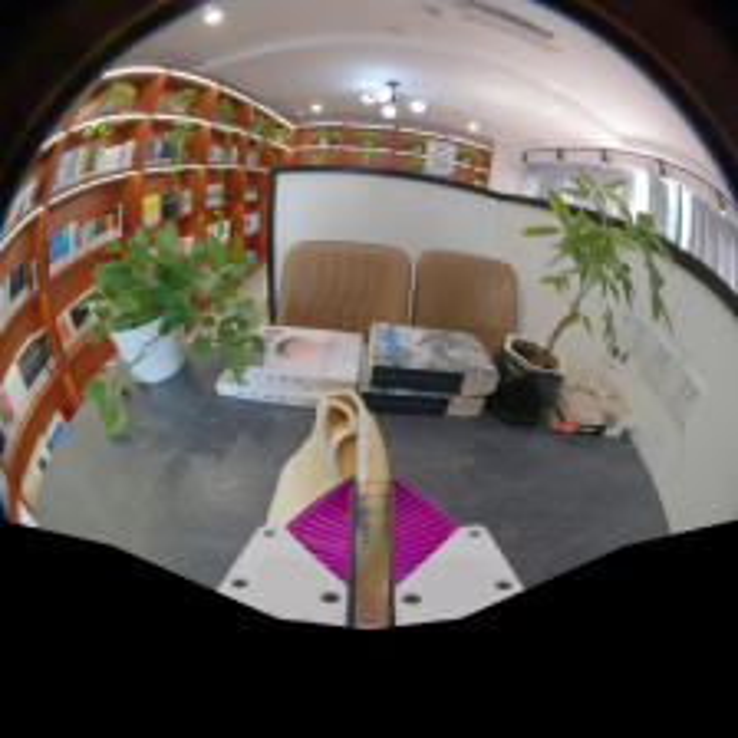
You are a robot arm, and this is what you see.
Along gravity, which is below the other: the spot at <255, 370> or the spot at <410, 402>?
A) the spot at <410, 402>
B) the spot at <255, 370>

A)

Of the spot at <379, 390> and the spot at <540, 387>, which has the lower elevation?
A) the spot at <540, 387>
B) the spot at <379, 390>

B)

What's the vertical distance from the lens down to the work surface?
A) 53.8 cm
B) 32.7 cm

B)

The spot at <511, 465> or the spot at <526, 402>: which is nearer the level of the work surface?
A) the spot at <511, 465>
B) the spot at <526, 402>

A)

